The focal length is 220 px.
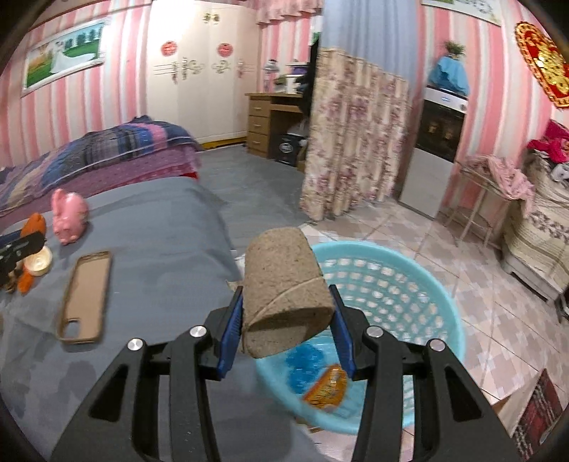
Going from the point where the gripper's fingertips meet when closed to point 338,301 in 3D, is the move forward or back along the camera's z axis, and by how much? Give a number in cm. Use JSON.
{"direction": "back", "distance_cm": 3.0}

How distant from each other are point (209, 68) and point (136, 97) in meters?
1.084

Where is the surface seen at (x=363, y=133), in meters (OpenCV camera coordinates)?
(0.433, -0.553, 1.063)

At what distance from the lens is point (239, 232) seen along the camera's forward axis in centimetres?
116.8

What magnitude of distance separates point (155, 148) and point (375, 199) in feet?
4.821

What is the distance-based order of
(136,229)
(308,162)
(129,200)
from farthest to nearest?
(308,162), (129,200), (136,229)

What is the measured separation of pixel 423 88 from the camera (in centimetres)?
128.4

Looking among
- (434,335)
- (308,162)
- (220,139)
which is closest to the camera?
(434,335)

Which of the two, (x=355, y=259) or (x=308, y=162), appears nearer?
(x=355, y=259)

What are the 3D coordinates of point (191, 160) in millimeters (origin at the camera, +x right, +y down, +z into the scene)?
(-563, -439, 1183)

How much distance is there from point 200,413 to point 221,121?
3053mm

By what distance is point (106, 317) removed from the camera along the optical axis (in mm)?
171

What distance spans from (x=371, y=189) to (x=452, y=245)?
0.728 metres

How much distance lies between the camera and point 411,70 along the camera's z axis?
1.028 m

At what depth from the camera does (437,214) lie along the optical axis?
153.7 cm

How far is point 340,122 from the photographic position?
0.933 metres

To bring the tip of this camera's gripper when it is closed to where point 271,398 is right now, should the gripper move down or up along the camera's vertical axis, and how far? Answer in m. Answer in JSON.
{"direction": "down", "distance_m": 0.100}

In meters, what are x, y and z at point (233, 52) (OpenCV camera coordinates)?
(-0.674, -2.376, 2.092)

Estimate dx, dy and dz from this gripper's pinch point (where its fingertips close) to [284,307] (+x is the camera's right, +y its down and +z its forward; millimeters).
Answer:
(-1, -6, -42)

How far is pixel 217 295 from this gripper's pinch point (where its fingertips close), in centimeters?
13.0

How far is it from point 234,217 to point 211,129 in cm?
186.9

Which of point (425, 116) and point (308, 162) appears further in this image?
point (425, 116)

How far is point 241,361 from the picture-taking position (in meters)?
0.169

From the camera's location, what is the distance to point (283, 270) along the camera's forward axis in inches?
4.03

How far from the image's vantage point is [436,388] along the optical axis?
0.042 m

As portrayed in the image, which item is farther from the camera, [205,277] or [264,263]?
[205,277]

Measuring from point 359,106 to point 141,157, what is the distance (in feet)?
3.940
